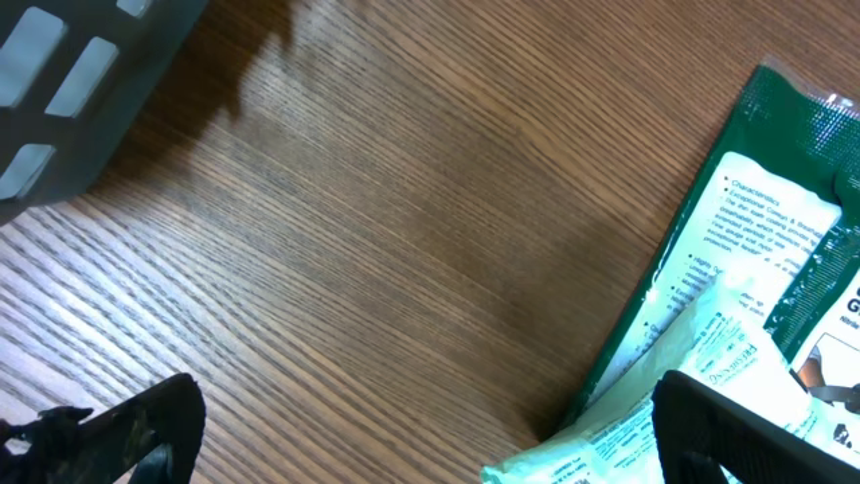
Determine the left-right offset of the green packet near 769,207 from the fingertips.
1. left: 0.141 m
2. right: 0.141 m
2
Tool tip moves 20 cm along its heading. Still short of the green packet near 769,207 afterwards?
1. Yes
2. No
2
